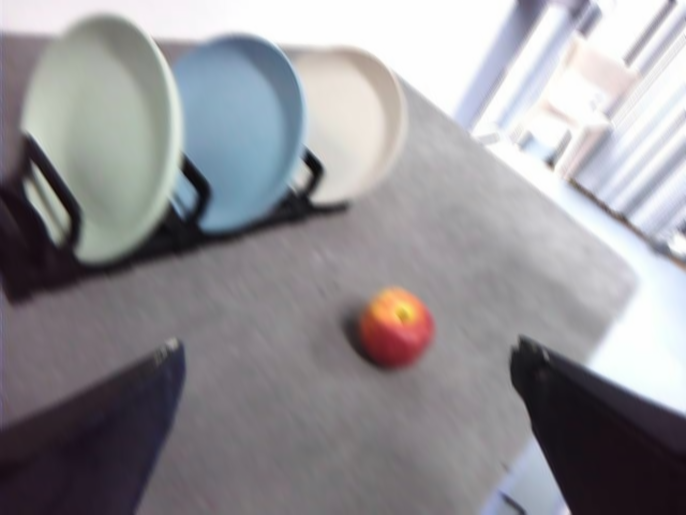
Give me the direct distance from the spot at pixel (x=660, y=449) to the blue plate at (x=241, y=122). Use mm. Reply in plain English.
Straight-line distance, the spot at pixel (x=660, y=449) to the blue plate at (x=241, y=122): 498 mm.
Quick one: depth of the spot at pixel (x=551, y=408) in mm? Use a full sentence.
The range from the camera to the spot at pixel (x=551, y=408) is 114 mm.
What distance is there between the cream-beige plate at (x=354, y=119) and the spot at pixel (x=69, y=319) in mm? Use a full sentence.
The cream-beige plate at (x=354, y=119) and the spot at pixel (x=69, y=319) sit about 399 mm from each other.
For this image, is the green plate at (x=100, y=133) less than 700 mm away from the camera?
yes
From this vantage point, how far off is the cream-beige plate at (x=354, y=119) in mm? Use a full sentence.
The image puts the cream-beige plate at (x=354, y=119) at a depth of 629 mm.
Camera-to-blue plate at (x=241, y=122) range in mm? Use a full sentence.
The depth of the blue plate at (x=241, y=122) is 516 mm.
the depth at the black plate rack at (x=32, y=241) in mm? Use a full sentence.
From where the picture was taken, the black plate rack at (x=32, y=241) is about 414 mm away.
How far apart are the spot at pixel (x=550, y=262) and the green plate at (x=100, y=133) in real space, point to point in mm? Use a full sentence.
Measured in 3D, the distance from the spot at pixel (x=550, y=262) to the green plate at (x=100, y=133) is 661 mm.
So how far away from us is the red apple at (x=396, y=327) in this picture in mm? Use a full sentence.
Relative to the camera, the red apple at (x=396, y=327) sits at a depth of 459 mm.
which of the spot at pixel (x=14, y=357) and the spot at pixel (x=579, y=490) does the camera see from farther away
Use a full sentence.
Of the two, the spot at pixel (x=14, y=357) and the spot at pixel (x=579, y=490), the farther is the spot at pixel (x=14, y=357).
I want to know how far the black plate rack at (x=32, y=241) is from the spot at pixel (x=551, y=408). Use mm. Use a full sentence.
The segment joining the black plate rack at (x=32, y=241) and the spot at pixel (x=551, y=408) has a length of 438 mm.
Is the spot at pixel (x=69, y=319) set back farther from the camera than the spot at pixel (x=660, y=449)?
yes
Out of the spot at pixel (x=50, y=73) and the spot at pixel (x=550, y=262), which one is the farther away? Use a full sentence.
Of the spot at pixel (x=50, y=73) and the spot at pixel (x=550, y=262), the camera is farther from the spot at pixel (x=550, y=262).
